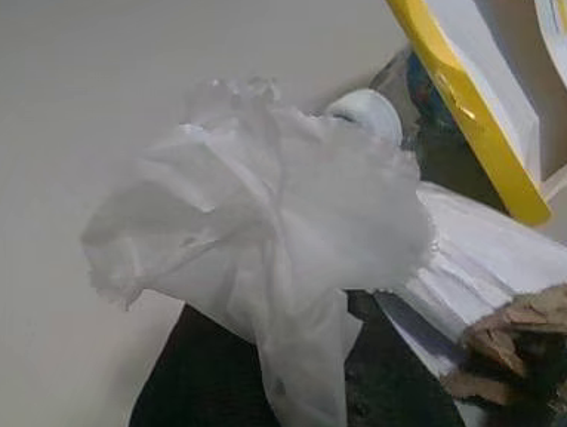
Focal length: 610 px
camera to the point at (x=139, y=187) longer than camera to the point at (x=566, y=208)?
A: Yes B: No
B
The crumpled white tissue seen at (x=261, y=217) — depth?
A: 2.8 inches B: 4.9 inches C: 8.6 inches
A
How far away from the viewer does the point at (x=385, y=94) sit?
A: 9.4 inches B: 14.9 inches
A
